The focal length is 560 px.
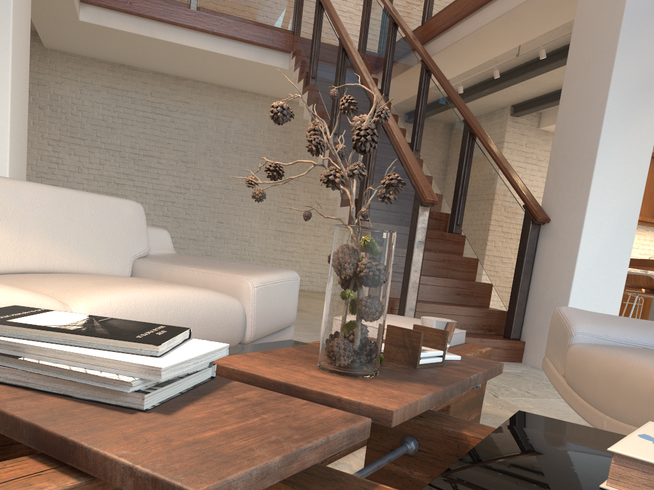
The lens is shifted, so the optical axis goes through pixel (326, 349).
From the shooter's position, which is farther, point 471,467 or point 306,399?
point 306,399

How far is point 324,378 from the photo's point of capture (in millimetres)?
1013

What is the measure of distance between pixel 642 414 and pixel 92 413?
136cm

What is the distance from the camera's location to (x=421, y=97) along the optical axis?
561 cm

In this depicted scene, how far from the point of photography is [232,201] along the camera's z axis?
8527 millimetres

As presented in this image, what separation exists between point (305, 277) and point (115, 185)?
314cm

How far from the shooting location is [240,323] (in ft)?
7.25

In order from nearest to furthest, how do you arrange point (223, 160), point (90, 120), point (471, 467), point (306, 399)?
point (471, 467), point (306, 399), point (90, 120), point (223, 160)

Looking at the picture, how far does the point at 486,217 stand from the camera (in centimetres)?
451

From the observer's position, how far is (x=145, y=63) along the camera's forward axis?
7537 mm

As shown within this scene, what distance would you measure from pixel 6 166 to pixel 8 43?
520 mm

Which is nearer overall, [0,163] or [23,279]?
[23,279]

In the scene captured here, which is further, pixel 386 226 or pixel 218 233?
pixel 218 233

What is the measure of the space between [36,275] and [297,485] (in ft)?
5.35

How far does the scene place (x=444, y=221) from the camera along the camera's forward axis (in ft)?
16.6

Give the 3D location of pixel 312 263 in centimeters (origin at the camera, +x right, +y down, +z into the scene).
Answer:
(-24, -140, 913)

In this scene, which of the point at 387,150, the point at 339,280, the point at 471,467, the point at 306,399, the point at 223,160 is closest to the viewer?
the point at 471,467

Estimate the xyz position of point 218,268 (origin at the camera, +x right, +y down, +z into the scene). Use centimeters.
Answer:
(-48, -35, 243)

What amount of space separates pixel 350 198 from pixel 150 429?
0.58 meters

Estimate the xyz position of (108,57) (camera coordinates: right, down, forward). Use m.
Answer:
(-2.92, -3.90, 7.45)

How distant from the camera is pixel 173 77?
26.0ft

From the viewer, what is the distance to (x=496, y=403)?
2691mm

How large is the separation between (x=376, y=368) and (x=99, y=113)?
811 centimetres
